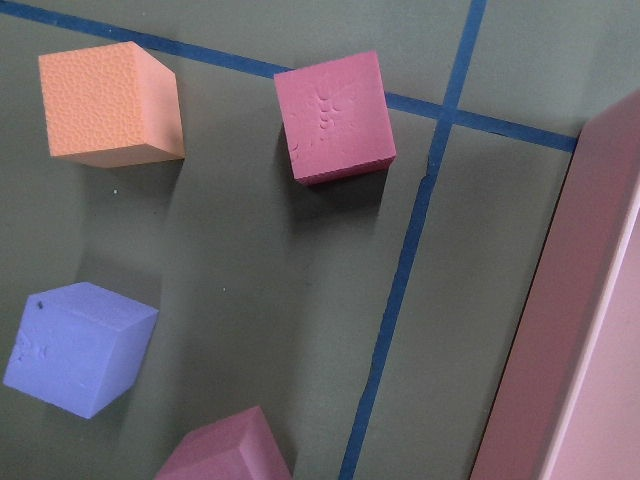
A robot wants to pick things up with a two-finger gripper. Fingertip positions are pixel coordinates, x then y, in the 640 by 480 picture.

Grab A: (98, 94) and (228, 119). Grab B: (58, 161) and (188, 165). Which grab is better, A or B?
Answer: B

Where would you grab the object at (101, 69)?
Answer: [[67, 175], [188, 131]]

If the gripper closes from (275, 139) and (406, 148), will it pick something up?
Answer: Yes

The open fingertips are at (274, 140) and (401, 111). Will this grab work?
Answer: Yes

